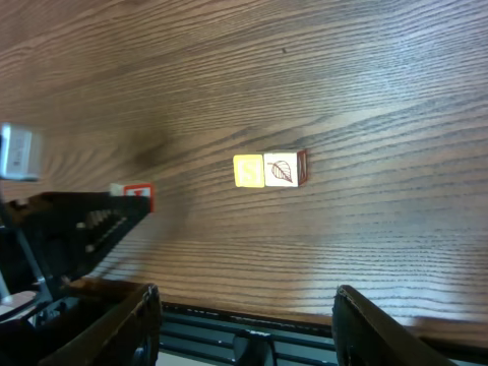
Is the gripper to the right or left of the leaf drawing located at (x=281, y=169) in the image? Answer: left
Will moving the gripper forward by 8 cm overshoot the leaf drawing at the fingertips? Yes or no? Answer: No.
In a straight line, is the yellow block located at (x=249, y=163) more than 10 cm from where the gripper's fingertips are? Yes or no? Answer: Yes.
